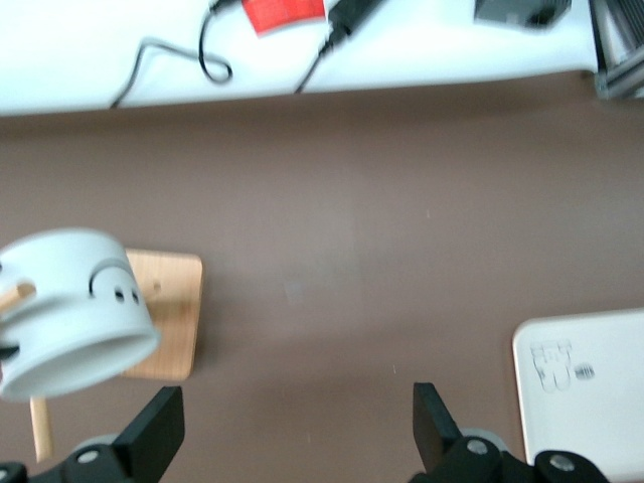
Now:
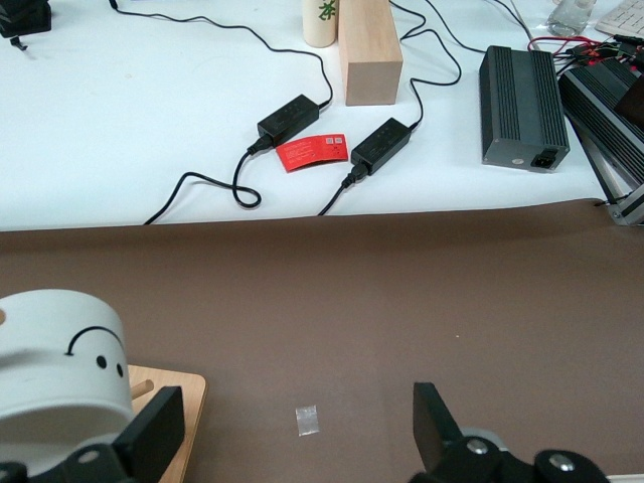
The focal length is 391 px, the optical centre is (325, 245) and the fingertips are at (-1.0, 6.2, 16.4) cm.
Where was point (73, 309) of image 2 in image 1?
[80, 248]
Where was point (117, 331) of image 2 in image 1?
[121, 257]
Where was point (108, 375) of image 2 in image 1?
[127, 306]
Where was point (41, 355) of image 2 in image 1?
[69, 301]
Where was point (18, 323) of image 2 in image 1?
[39, 272]
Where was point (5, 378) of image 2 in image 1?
[47, 324]
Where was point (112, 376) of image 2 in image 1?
[130, 306]
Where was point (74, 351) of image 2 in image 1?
[95, 293]
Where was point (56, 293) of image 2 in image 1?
[62, 237]
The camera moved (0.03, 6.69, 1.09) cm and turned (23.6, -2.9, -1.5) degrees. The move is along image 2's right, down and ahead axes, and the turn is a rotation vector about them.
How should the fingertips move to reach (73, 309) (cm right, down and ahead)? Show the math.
Match in image 1: (80, 248)
Lens distortion: small
Without the rotation = (80, 248) rotated by (-23.6, 2.9, 1.5) degrees = (84, 410)
Shift in y = 410 - 309 = 101 px
Pixels from centre = 410 - 245 = 165 px
Depth = (focal length * move down - pixels from centre * move ahead) / shift = (391 * 6.69 - 165 * 1.09) / 101 = (2615.79 - 179.85) / 101 = 2435.94 / 101 = 24.1 cm
Right of the camera = (x - centre x) * depth / focal length = (73 - 325) * 24.1 / 391 = -15.5 cm
Down from the camera = (y - centre y) * depth / focal length = (309 - 245) * 24.1 / 391 = 3.9 cm
From the fingertips = (right, down, depth) - fingertips = (-15.5, 3.9, 24.1) - (-1.0, 6.2, 16.4) = (-14.5, -2.3, 7.7) cm
Between the fingers? no
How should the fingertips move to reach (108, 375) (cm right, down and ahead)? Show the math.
Match in image 1: (127, 306)
Lens distortion: small
Without the rotation = (127, 306) rotated by (-23.6, 2.9, 1.5) degrees = (117, 483)
Shift in y = 483 - 375 = 108 px
Pixels from centre = 483 - 245 = 238 px
Depth = (focal length * move down - pixels from centre * move ahead) / shift = (391 * 6.69 - 238 * 1.09) / 108 = (2615.79 - 259.42) / 108 = 2356.37 / 108 = 21.8 cm
Right of the camera: about -12.2 cm
Down from the camera: about 7.4 cm
From the fingertips = (right, down, depth) - fingertips = (-12.2, 7.4, 21.8) - (-1.0, 6.2, 16.4) = (-11.2, 1.2, 5.4) cm
Between the fingers? no
